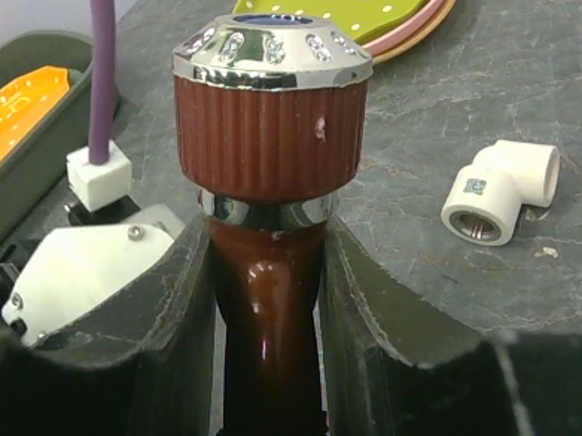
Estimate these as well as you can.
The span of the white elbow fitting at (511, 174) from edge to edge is 3.6 centimeters.
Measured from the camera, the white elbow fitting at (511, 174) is 30.6 centimeters away.
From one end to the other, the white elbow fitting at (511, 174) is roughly 6.9 centimeters.
